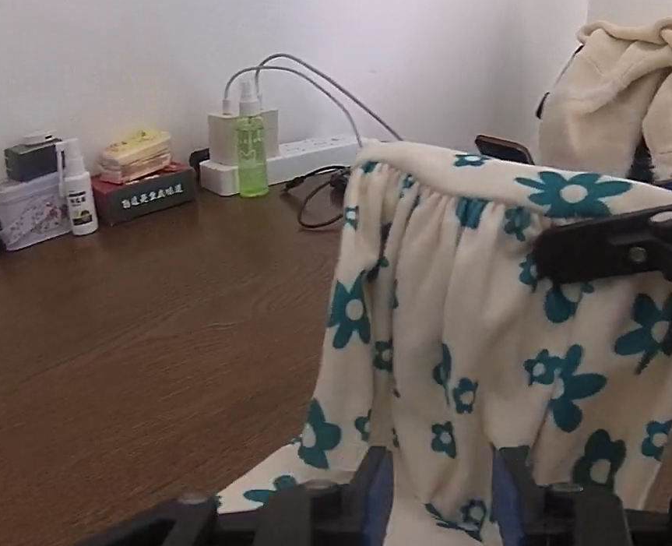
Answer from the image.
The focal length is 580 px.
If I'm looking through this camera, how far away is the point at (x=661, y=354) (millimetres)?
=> 151 millimetres
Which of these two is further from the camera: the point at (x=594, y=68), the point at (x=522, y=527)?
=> the point at (x=594, y=68)
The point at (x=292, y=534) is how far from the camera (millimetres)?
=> 84 millimetres
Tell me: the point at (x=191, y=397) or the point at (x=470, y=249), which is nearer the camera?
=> the point at (x=470, y=249)
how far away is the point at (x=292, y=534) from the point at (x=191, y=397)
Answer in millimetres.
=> 229 millimetres
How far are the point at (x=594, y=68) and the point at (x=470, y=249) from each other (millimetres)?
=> 810 millimetres
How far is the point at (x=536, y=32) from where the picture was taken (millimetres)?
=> 1048 millimetres
